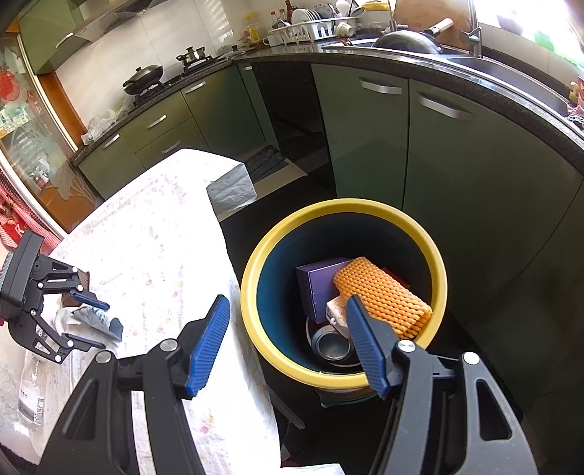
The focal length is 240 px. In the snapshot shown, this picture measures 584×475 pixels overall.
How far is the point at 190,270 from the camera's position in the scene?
242mm

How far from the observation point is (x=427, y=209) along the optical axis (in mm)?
567

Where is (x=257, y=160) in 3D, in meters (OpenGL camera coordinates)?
(-0.249, 0.558, -1.639)

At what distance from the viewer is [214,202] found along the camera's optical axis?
21.59 inches

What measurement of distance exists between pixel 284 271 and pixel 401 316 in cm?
17.6

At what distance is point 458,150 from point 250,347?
1.662 ft

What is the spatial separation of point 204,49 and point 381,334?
6.393 feet

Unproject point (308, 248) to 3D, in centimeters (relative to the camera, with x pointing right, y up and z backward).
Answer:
(2.3, -1.6, -33.7)

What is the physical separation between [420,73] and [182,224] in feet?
1.668

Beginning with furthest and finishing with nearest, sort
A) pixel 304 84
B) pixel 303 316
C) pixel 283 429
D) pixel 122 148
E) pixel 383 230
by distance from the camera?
pixel 122 148 > pixel 304 84 > pixel 283 429 > pixel 303 316 > pixel 383 230

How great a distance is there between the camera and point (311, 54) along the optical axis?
0.578 meters

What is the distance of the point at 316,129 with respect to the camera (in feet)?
2.943

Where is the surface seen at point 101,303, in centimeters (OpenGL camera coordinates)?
(-24.8, -8.5, -22.2)

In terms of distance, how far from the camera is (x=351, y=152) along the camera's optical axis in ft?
2.543

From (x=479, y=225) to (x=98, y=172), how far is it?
1927mm

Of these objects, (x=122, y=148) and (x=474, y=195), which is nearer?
(x=474, y=195)

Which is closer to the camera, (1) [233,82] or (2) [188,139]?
(1) [233,82]

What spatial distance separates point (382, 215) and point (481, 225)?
0.330 m

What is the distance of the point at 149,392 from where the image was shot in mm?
49

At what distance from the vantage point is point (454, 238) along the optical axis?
20.17 inches

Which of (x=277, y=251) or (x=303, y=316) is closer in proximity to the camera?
(x=277, y=251)

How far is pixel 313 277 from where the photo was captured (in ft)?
1.016

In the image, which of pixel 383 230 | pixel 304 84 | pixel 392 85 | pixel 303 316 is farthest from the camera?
pixel 304 84
